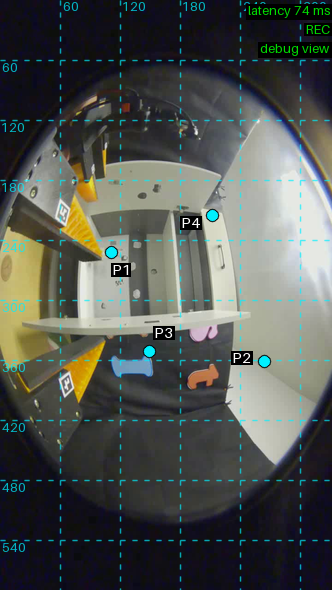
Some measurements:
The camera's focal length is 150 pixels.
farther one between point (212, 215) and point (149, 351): Point (149, 351).
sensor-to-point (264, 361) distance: 148 centimeters.
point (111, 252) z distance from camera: 81 centimeters.
